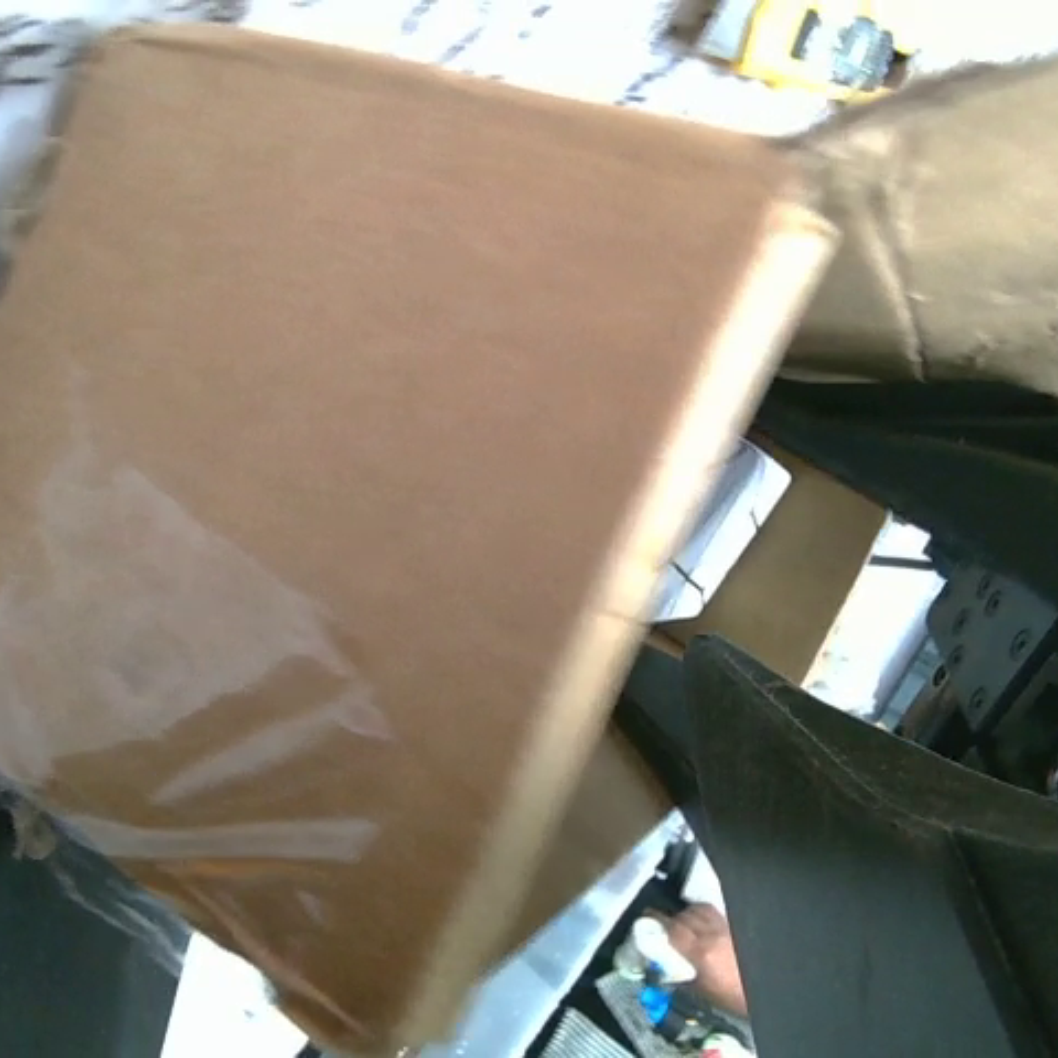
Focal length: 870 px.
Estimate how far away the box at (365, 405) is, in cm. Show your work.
Physical span ~ 7.7 cm
Edge pixels: (206, 928), (464, 80)
Span in pixels = sqrt((464 - 206)**2 + (928 - 80)**2) = 886 px
Distance from the camera = focal length * physical span / span in pixels = 870 * 7.7 / 886 = 7.6 cm
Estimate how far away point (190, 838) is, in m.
0.08
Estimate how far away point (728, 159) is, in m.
0.06
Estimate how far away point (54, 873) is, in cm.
8.7
